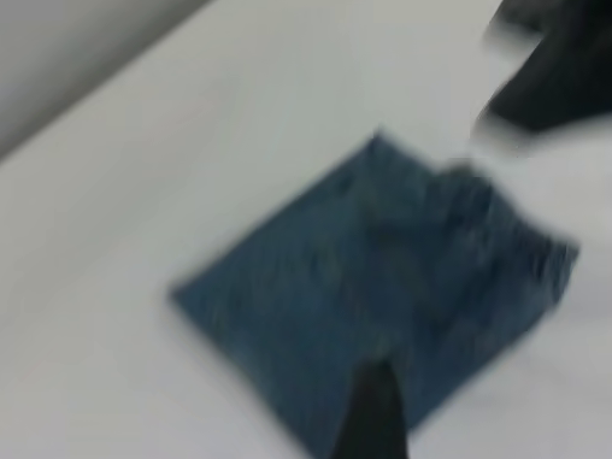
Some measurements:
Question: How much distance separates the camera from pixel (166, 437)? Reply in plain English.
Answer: Roughly 0.520 m from the viewpoint.

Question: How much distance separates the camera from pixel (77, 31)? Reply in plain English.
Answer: Roughly 0.640 m from the viewpoint.

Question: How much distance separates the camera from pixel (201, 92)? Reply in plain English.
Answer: Roughly 0.685 m from the viewpoint.

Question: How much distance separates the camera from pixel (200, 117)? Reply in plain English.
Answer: Roughly 0.670 m from the viewpoint.

